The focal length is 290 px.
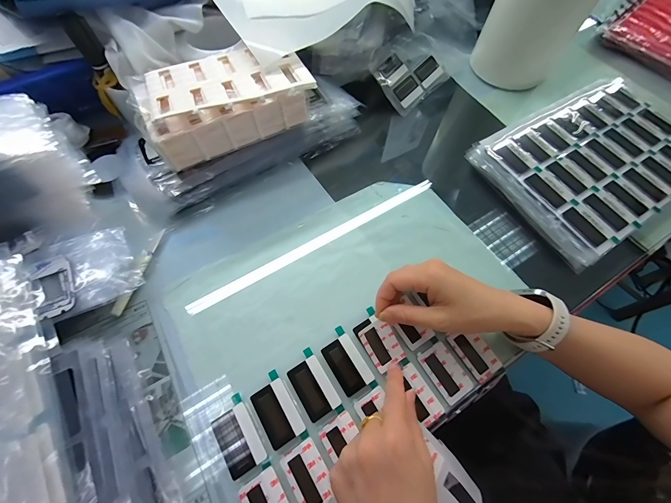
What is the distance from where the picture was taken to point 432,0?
527 millimetres

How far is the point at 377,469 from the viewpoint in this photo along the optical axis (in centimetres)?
21.3

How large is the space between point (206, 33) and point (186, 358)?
41.1 cm

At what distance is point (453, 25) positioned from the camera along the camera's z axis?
51.3 centimetres

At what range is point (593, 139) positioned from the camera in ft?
1.353

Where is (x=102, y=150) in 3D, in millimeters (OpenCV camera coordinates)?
(-332, -144, 411)

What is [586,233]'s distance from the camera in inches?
13.79

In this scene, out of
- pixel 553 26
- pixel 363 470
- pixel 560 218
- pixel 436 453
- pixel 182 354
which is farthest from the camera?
pixel 553 26

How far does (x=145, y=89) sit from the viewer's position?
334 mm

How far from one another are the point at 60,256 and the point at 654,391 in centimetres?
60.3

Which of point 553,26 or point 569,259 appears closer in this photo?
point 569,259

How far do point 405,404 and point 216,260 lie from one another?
26.3cm

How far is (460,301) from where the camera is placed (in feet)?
0.850

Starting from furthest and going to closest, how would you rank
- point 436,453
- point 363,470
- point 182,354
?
point 182,354
point 436,453
point 363,470

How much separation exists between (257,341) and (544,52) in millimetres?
617

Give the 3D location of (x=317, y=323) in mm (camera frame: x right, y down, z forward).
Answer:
(-20, 80, 321)

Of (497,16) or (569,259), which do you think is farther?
(497,16)

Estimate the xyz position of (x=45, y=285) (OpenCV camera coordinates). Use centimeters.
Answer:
(-27.2, 3.2, 27.1)

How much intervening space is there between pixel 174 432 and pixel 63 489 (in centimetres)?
9.4

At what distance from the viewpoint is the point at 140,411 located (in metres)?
0.270

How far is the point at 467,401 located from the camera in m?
0.297

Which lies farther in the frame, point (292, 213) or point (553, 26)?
point (553, 26)

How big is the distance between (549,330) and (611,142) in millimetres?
334
